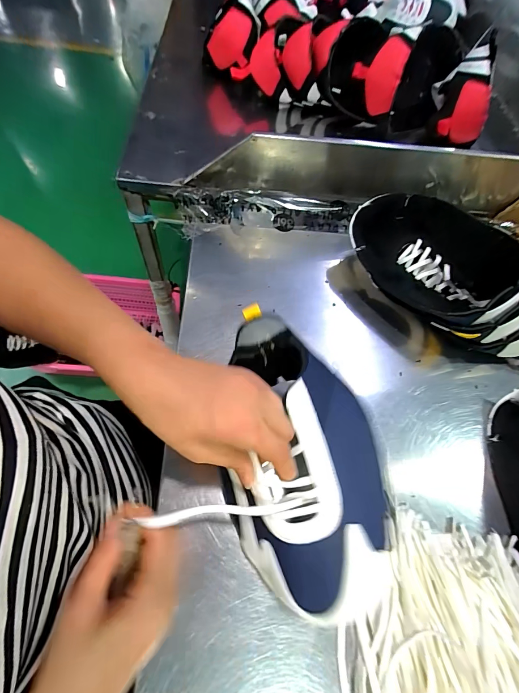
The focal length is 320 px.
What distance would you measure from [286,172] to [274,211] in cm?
5.8

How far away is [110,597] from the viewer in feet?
0.704

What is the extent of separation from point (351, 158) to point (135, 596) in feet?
2.105

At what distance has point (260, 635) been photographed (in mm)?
274

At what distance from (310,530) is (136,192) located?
0.540m

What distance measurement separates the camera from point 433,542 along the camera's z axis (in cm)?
29.8

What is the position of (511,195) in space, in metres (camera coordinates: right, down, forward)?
(0.414, -0.248, 0.528)

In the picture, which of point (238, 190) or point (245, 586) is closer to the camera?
point (245, 586)

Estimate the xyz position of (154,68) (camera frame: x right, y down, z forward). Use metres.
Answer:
(-0.218, -0.576, 0.667)

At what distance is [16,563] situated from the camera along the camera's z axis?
0.533ft

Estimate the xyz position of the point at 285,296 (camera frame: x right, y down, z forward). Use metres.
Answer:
(0.035, -0.068, 0.437)

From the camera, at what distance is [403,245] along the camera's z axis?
45.5cm

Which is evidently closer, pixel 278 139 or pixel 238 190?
pixel 278 139

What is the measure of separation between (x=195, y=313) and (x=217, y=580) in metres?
0.294

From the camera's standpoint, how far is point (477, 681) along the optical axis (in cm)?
24.7

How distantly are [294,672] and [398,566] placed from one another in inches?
4.78

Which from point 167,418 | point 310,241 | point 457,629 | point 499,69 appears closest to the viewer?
point 167,418

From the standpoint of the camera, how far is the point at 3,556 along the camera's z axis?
0.156m

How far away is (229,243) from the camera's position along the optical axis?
481mm

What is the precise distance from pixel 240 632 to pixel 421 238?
19.50 inches

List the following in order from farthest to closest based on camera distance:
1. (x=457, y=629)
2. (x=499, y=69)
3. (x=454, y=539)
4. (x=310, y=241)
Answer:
(x=499, y=69) → (x=310, y=241) → (x=454, y=539) → (x=457, y=629)

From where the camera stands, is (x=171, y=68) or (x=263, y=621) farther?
(x=171, y=68)

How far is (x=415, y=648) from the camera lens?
260mm
